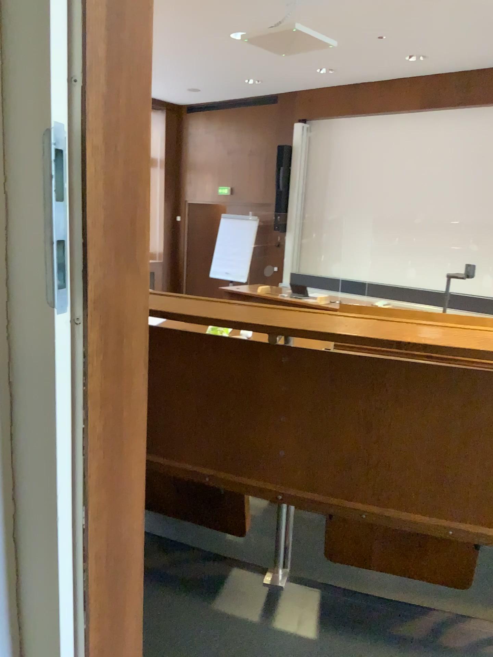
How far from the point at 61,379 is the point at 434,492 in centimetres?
113

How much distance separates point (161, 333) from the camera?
1.49m

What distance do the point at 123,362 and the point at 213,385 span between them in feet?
3.04

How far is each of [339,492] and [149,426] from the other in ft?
1.90

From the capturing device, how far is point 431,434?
132 cm

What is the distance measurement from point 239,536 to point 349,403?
2.64 feet

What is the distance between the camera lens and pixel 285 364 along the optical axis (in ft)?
4.58

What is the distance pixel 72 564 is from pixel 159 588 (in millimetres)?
1037

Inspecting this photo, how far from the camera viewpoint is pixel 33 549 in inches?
21.0

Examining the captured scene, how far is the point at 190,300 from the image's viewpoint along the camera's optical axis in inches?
54.0

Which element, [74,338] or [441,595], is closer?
[74,338]

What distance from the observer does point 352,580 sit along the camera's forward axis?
1836 mm

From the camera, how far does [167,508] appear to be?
69.8 inches

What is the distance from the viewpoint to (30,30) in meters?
0.46

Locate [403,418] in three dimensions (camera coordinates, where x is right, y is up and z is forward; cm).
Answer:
(38, -24, 134)

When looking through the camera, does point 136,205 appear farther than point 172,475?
No

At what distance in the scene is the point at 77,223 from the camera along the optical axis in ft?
1.58

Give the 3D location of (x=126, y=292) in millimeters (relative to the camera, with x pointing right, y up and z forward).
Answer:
(-122, 29, 562)

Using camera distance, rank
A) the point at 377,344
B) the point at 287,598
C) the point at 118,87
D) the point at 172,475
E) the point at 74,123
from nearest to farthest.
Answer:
1. the point at 74,123
2. the point at 118,87
3. the point at 377,344
4. the point at 287,598
5. the point at 172,475

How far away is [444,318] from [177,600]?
0.98 m

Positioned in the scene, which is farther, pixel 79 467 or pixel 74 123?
pixel 79 467

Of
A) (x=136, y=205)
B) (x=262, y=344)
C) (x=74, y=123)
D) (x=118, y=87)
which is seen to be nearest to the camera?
(x=74, y=123)

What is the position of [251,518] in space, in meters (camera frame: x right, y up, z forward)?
(0.03, -0.82, 2.28)
